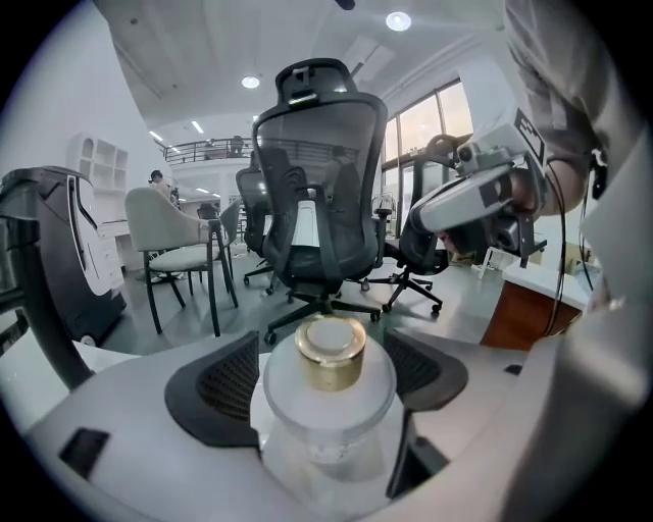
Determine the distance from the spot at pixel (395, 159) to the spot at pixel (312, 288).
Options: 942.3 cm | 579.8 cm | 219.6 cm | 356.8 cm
579.8 cm
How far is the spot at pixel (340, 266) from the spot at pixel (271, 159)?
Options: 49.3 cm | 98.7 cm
49.3 cm
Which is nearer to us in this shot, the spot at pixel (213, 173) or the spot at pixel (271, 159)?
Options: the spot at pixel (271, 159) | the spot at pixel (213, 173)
the spot at pixel (271, 159)
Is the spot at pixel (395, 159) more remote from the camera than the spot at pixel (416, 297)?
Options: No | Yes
Yes
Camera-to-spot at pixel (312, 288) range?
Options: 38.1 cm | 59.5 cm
59.5 cm
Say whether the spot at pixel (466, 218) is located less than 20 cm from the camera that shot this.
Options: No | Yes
Yes
